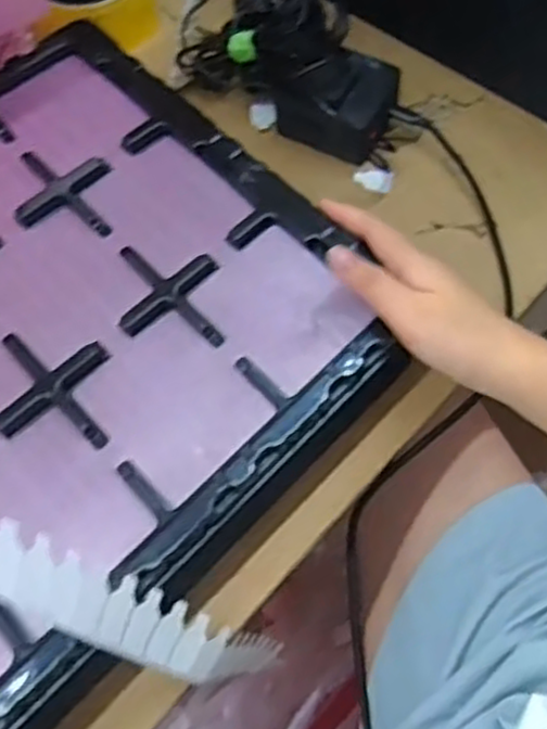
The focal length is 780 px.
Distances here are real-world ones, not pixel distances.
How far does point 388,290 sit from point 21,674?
24.8cm

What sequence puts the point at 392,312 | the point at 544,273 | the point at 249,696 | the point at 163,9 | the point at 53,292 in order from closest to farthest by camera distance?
the point at 392,312 < the point at 53,292 < the point at 544,273 < the point at 163,9 < the point at 249,696

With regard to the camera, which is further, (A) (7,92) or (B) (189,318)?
(A) (7,92)

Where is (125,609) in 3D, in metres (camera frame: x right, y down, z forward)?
(-0.066, 0.109, 0.395)

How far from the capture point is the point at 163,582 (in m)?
0.410

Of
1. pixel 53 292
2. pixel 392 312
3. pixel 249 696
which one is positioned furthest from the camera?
pixel 249 696

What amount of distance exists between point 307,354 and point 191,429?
0.246 feet

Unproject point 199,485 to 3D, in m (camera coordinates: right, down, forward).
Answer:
(-0.036, 0.059, 0.421)

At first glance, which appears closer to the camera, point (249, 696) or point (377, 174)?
point (377, 174)

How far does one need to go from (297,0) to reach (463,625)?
447 millimetres

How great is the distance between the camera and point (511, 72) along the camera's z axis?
0.584 meters

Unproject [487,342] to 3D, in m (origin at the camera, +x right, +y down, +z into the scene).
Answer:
(0.115, -0.012, 0.409)

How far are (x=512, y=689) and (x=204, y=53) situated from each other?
1.667 ft

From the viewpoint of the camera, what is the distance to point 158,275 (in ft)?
1.569

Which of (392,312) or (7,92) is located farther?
(7,92)

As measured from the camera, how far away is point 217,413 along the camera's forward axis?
1.447 feet

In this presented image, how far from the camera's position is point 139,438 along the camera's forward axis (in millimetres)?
437

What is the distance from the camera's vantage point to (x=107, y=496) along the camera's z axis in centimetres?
42.5

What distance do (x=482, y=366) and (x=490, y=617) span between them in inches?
7.91

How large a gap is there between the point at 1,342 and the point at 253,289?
145 mm

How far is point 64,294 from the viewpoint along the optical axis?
476 mm

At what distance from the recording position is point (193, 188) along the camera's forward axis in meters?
0.500

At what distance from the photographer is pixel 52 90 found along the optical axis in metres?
0.546
